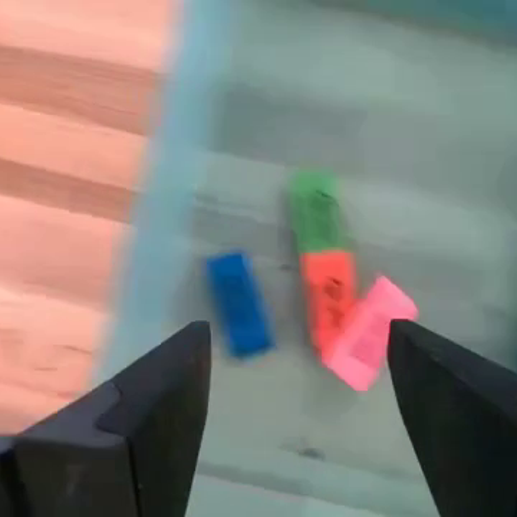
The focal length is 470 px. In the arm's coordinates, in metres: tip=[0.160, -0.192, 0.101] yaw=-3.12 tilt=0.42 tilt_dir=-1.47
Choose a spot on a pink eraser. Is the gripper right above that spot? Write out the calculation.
Pink eraser: pixel (359, 346)
Where the gripper would land: (293, 312)
Gap right in the image ≈ 0.031 m
Gap up in the image ≈ -0.015 m
Image right, in the arm's axes = (cos(yaw), sin(yaw)) = (cos(-3.12), sin(-3.12)) = (-1.000, -0.022)
Image up, in the arm's axes = (-sin(yaw), cos(yaw)) = (0.022, -1.000)
Move = gap right × image right + gap up × image up = 0.031 × (-1.000, -0.022) + (-0.015) × (0.022, -1.000) = (-0.031, 0.014) m
Goal = tip + move = (0.160, -0.192) + (-0.031, 0.014) = (0.129, -0.178) m
Distance to move = √((-0.031)² + 0.014²) = 0.034 m
Lined up (within 0.02 m)? 0.034 ≥ 0.02, so no
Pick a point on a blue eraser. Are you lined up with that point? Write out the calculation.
Blue eraser: pixel (234, 289)
Where the gripper would land: (293, 312)
Gap right in the image ≈ -0.027 m
Gap up in the image ≈ 0.012 m
Image right, in the arm's axes = (cos(yaw), sin(yaw)) = (cos(-3.12), sin(-3.12)) = (-1.000, -0.022)
Image up, in the arm's axes = (-sin(yaw), cos(yaw)) = (0.022, -1.000)
Move = gap right × image right + gap up × image up = -0.027 × (-1.000, -0.022) + 0.012 × (0.022, -1.000) = (0.027, -0.011) m
Goal = tip + move = (0.160, -0.192) + (0.027, -0.011) = (0.187, -0.203) m
Distance to move = √(0.027² + (-0.011)²) = 0.029 m
Lined up (within 0.02 m)? 0.029 ≥ 0.02, so no
